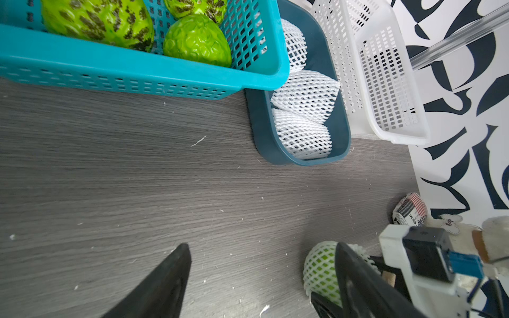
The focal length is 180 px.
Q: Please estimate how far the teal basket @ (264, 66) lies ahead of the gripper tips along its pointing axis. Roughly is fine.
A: 15 cm.
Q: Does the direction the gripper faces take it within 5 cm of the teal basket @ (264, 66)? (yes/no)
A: No.
